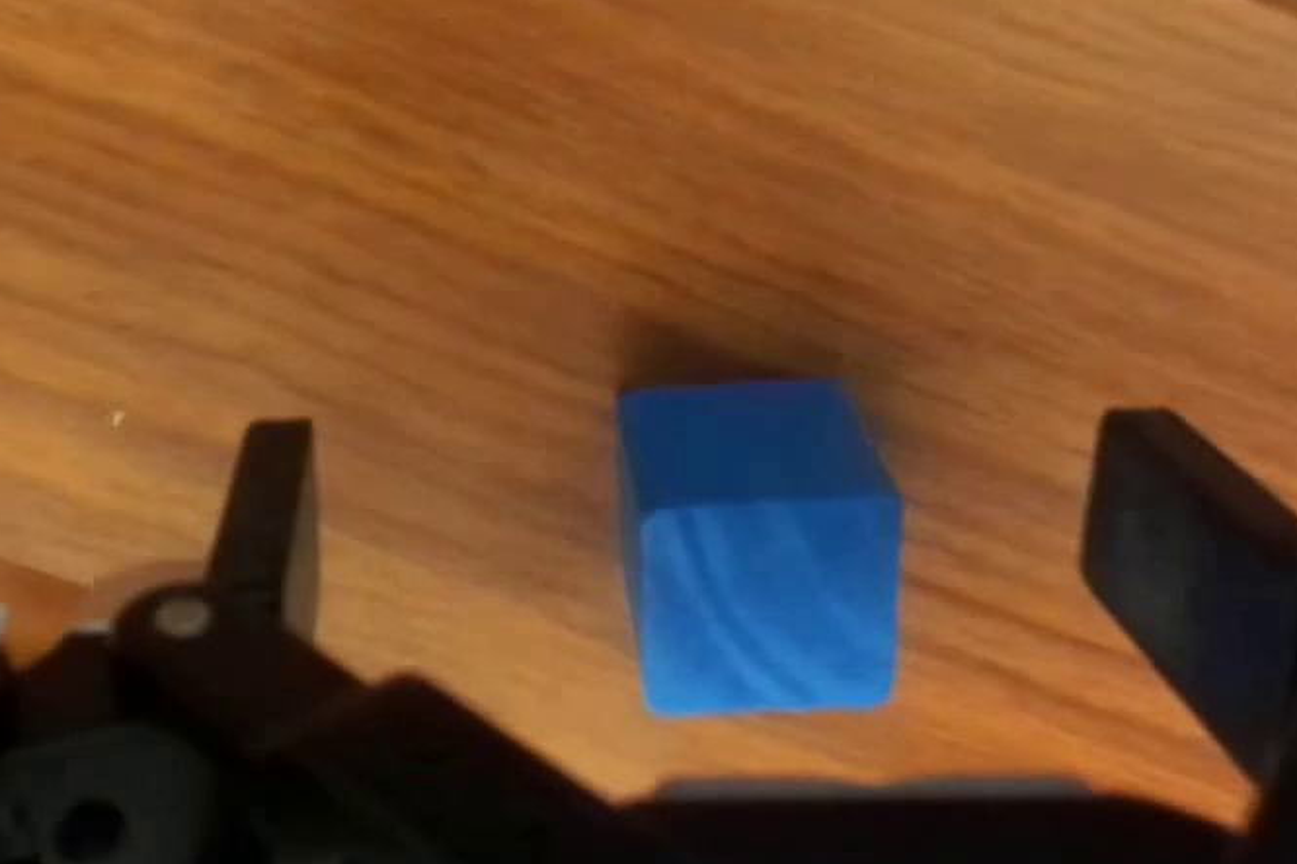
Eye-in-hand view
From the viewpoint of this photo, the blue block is 16 centimetres away.
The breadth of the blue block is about 3 centimetres.
